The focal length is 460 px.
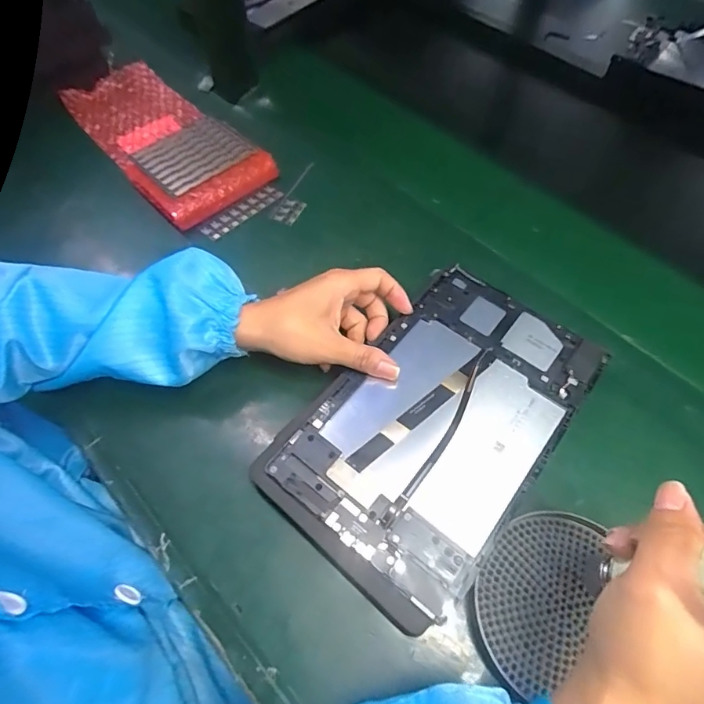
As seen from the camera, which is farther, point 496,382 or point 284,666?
point 496,382

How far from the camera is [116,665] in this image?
27.6 cm

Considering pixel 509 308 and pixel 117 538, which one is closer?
pixel 117 538

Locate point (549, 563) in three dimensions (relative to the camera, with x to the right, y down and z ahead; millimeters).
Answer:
(130, 140, 306)

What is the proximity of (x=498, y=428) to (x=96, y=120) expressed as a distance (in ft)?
1.911

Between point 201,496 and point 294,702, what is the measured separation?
14.4 centimetres

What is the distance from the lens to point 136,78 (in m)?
0.587

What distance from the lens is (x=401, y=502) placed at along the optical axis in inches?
12.13

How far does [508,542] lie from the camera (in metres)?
0.313

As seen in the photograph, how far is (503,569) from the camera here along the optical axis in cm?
30.6

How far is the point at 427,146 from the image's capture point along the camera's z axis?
51.7cm

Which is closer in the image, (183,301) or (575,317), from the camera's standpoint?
(183,301)

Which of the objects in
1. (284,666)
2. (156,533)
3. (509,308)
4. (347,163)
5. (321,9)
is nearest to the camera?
(284,666)

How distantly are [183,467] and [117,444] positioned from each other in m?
0.054

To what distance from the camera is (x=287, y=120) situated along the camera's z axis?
0.563 m

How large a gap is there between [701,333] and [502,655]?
0.317 meters

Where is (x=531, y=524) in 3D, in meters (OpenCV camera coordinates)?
(0.123, 0.118, 0.317)

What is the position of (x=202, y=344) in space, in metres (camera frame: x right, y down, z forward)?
(-0.108, -0.005, 0.334)

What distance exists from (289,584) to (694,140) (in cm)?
64.5

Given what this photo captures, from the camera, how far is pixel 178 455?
1.178ft

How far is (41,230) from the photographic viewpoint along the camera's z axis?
51.8 cm

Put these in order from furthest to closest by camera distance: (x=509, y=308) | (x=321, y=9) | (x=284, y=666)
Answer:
1. (x=321, y=9)
2. (x=509, y=308)
3. (x=284, y=666)

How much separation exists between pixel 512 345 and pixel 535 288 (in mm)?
102
